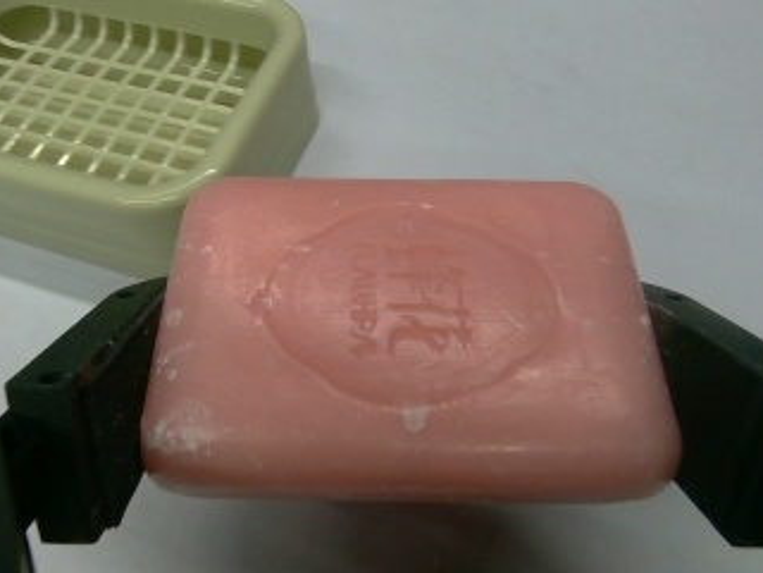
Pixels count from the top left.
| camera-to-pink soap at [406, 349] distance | 7.2cm |
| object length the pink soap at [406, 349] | 7.2cm |
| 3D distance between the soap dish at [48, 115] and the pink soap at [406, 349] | 14.3cm |
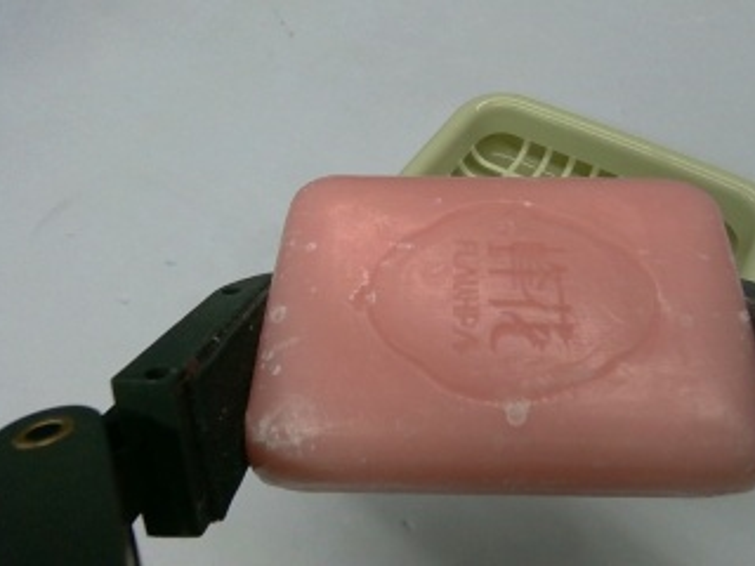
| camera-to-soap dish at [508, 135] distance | 20.5cm |
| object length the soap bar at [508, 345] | 7.4cm |
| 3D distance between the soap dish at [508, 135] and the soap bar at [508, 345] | 15.0cm |
